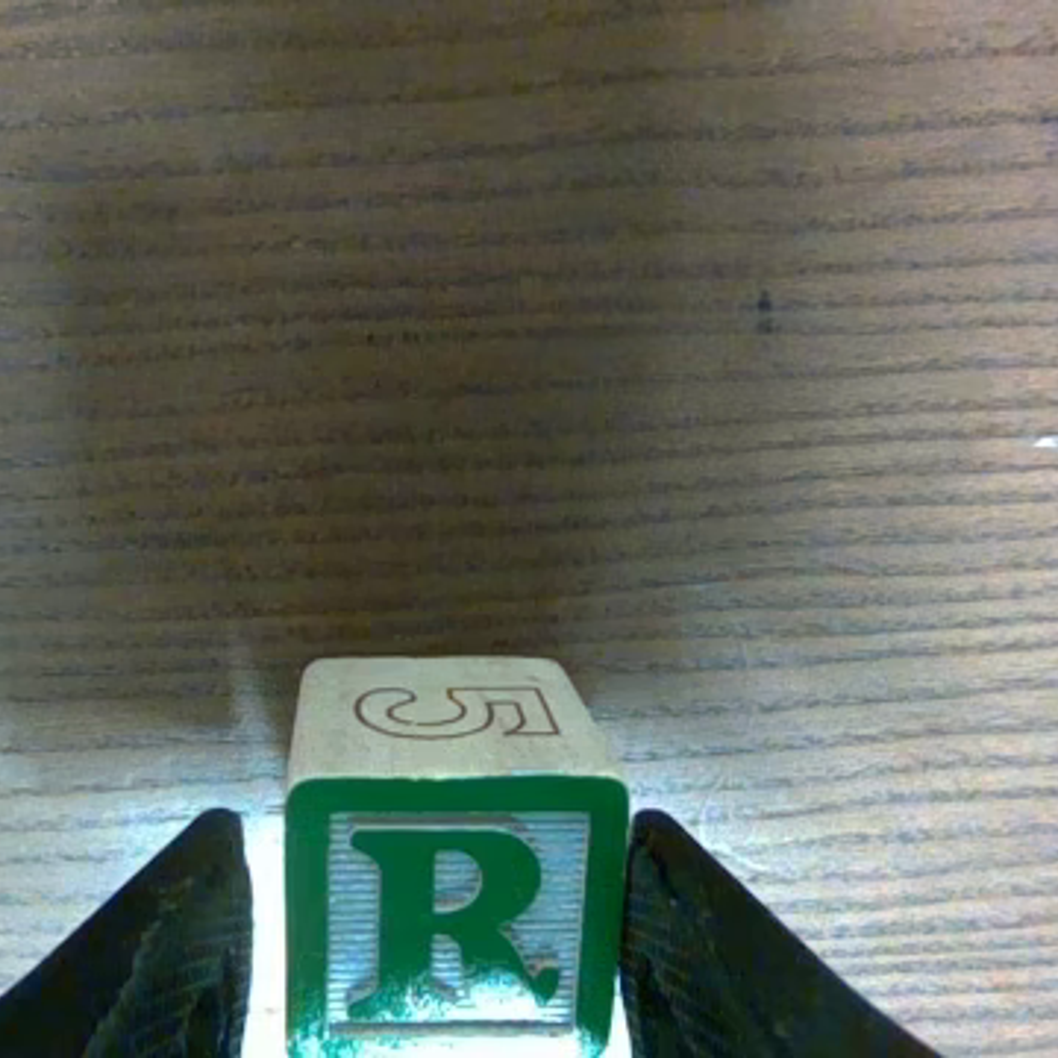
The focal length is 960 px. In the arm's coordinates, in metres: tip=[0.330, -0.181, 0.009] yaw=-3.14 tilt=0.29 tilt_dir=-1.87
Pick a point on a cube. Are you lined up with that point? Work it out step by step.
Cube: pixel (454, 768)
Where the gripper would land: (415, 867)
Error right in the picture: about 0.003 m
Error up in the picture: about 0.015 m
Picture right, in the arm's axes = (cos(yaw), sin(yaw)) = (cos(-3.14), sin(-3.14)) = (-1.000, -0.002)
Picture up, in the arm's axes = (-sin(yaw), cos(yaw)) = (0.002, -1.000)
Move = error right * picture right + error up * picture up = 0.003 * (-1.000, -0.002) + 0.015 * (0.002, -1.000) = (-0.003, -0.015) m
Target = tip + move = (0.330, -0.181) + (-0.003, -0.015) = (0.327, -0.196) m
Length of the move = sqrt((-0.003)^2 + (-0.015)^2) = 0.015 m
Lined up (within 0.02 m)? 0.015 < 0.02, so yes
